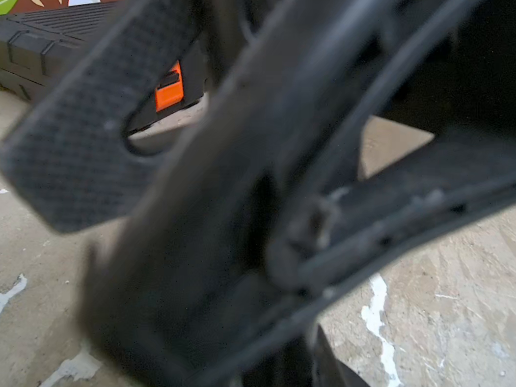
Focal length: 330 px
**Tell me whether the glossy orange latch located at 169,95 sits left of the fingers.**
Yes

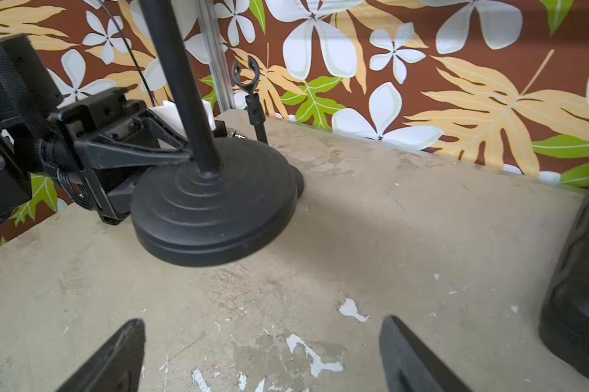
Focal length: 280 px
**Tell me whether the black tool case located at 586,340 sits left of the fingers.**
No

